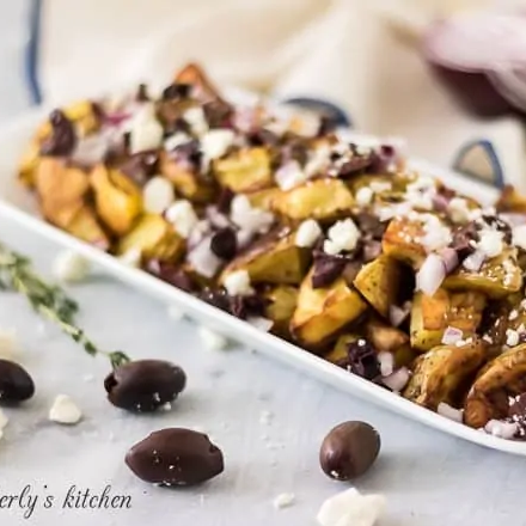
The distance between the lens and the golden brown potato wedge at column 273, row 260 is 633 mm.
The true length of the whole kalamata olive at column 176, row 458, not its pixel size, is 26 mm.
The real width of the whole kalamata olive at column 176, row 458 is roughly 15 mm.
